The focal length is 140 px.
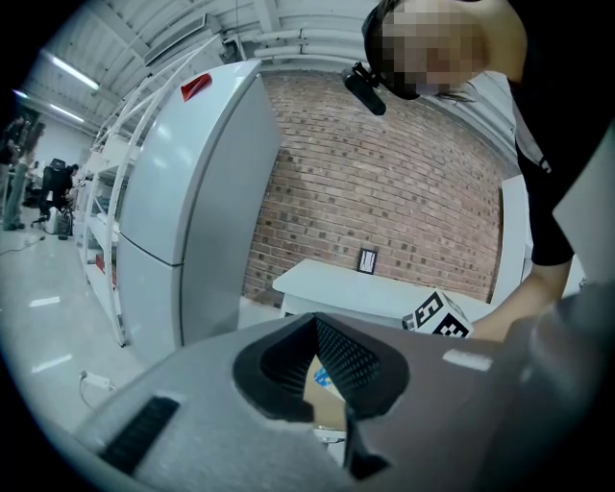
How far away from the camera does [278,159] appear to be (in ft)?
3.048

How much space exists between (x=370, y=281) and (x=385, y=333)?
66.6 cm

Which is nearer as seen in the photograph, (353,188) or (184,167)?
(184,167)

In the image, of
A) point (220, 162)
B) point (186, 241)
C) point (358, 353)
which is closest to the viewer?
point (358, 353)

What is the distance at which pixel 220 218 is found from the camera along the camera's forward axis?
53.5 centimetres

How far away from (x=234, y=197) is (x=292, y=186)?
1.420 feet

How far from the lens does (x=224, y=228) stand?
1.891 feet

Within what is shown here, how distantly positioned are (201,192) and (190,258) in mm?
230

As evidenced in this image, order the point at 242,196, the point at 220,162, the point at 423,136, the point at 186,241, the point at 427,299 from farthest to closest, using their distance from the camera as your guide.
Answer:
the point at 423,136 → the point at 242,196 → the point at 220,162 → the point at 186,241 → the point at 427,299

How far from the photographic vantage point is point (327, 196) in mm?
906

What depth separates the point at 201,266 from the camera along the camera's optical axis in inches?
18.86

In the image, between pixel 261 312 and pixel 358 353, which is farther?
pixel 261 312

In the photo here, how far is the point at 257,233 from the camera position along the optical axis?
93.8cm

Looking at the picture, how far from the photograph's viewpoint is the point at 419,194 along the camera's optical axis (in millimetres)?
858

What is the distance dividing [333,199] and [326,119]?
0.663m

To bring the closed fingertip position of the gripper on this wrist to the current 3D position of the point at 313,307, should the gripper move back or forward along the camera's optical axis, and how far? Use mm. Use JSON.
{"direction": "forward", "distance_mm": 255}

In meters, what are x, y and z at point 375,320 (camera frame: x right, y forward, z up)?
(0.176, 0.349, -0.211)

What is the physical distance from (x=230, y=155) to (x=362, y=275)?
0.867m

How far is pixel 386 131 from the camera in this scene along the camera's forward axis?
34.32 inches

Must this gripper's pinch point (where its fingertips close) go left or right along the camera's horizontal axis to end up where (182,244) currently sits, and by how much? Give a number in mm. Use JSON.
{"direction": "left", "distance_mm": 408}

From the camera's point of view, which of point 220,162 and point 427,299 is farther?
point 220,162

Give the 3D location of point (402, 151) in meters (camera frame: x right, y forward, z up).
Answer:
(0.678, 0.865, 0.685)

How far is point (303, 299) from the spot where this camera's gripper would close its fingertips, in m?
0.276

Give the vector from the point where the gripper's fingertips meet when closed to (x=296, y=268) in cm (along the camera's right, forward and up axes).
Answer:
(-6.5, 45.5, -4.7)

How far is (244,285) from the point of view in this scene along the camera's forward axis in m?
0.943

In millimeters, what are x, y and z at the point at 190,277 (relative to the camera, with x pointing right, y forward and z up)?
(-435, 430, -123)

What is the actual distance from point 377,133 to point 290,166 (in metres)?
0.706
